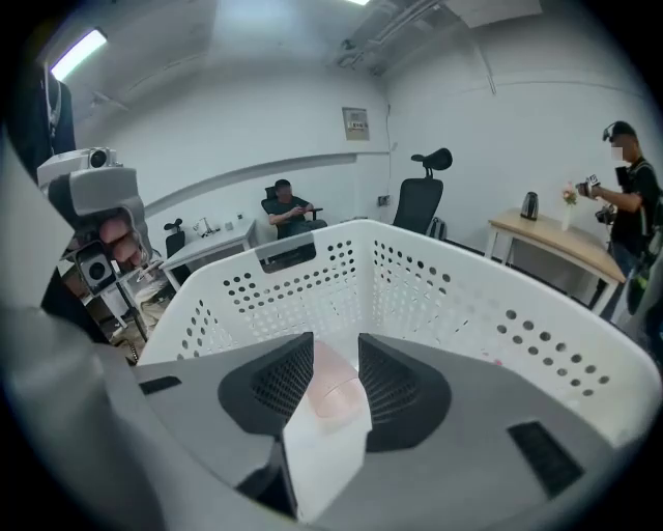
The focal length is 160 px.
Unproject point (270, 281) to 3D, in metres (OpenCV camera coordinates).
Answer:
(-0.092, 0.030, 0.209)

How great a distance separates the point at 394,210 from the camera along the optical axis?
2.884 meters

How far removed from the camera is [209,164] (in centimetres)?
147.8

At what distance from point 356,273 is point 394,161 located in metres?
3.035

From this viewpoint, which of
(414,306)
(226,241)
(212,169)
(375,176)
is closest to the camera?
(414,306)

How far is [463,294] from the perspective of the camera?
0.385 feet

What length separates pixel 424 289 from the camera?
0.535ft

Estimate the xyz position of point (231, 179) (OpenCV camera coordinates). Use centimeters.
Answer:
(-140.2, -108.6, 173.1)

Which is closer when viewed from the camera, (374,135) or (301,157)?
(301,157)

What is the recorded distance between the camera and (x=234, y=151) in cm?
155.6

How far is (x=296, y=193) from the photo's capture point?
7.168 feet

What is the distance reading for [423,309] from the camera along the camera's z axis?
0.563 feet

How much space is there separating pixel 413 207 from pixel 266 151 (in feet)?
6.424

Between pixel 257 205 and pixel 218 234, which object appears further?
pixel 257 205

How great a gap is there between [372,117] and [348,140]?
0.679m

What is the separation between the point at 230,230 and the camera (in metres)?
1.655

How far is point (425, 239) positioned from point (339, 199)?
2.541m

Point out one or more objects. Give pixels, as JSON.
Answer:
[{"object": "pink cup", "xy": [334, 392]}]
